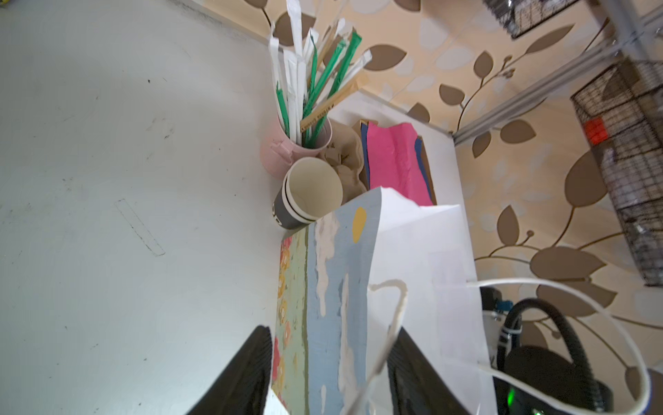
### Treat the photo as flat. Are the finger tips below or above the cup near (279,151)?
Below.

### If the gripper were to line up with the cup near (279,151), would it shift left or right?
Left.

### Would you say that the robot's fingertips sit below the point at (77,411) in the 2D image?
No.

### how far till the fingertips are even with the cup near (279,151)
302 mm.

